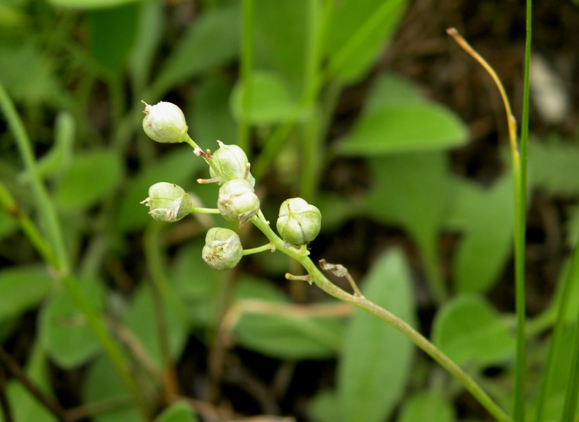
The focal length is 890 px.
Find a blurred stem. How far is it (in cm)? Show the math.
Location: (160, 309)
Edge pixels: (151, 224), (171, 401)
Apparent size = √((171 - 151)² + (401 - 224)²) = 178 px
Real size ≈ 3.3 cm
Depth = focal length × real size / apparent size = 890 × 3.3 / 178 = 16.5 cm
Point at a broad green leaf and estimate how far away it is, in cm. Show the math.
Location: (413, 201)
Edge pixels: (397, 155), (442, 296)
Apparent size = √((442 - 397)² + (296 - 155)²) = 148 px
Real size ≈ 3.0 cm
Depth = focal length × real size / apparent size = 890 × 3.0 / 148 = 18.0 cm
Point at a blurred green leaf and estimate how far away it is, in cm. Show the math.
Location: (403, 130)
Edge pixels: (339, 141), (463, 123)
Apparent size = √((463 - 339)² + (141 - 123)²) = 125 px
Real size ≈ 2.4 cm
Depth = focal length × real size / apparent size = 890 × 2.4 / 125 = 17.1 cm
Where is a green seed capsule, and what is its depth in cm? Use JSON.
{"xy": [168, 202], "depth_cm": 10.6}
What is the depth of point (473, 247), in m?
0.17
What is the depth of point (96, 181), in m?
0.17
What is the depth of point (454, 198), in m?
0.18
